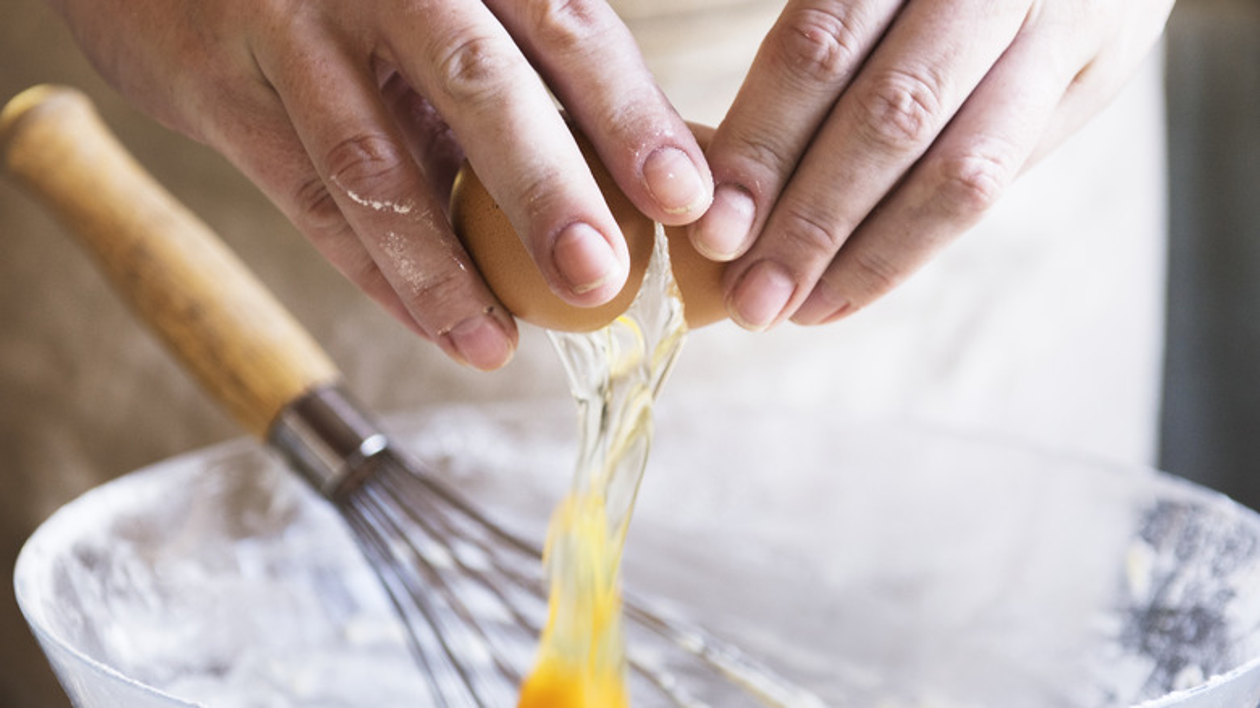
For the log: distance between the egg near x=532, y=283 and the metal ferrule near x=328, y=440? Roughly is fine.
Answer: 112mm
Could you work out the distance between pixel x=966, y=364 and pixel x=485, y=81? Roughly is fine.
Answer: 313mm
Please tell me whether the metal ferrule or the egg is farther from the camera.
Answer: the metal ferrule
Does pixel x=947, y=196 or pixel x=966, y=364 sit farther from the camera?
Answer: pixel x=966, y=364
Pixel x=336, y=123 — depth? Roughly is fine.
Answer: 379mm
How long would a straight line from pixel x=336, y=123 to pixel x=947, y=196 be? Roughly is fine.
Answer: 115mm
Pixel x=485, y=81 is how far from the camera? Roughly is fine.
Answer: 360mm
